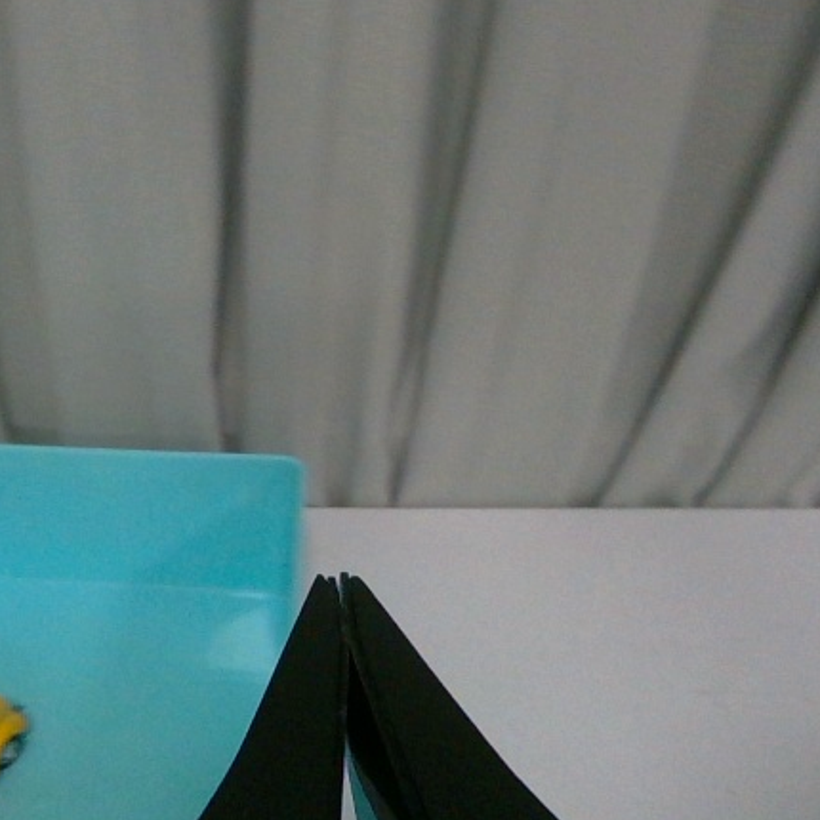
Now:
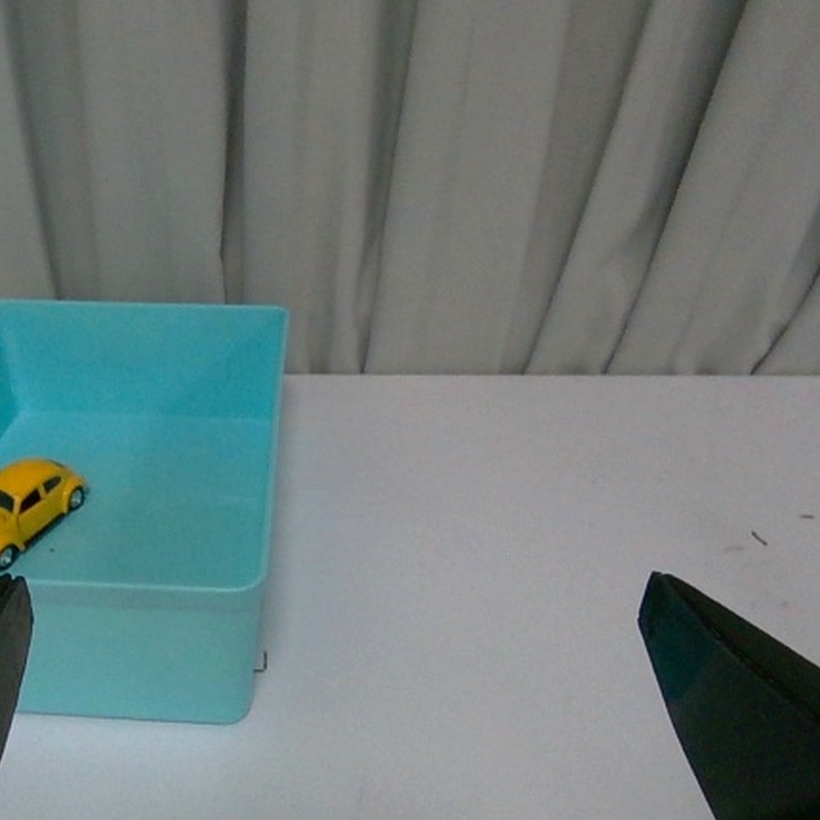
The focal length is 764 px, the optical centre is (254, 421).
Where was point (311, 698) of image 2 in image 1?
hidden
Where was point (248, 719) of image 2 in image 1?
hidden
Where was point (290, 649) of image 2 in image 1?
hidden
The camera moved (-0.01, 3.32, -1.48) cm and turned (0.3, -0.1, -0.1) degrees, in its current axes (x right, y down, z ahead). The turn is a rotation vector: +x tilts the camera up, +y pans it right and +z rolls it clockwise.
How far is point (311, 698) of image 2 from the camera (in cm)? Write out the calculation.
Same point in image 1: hidden, so can't triangulate
Depth by eye ≈ 39.7 cm
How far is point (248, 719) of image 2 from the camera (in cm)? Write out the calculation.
Same point in image 1: hidden, so can't triangulate
Depth by eye ≈ 38.6 cm
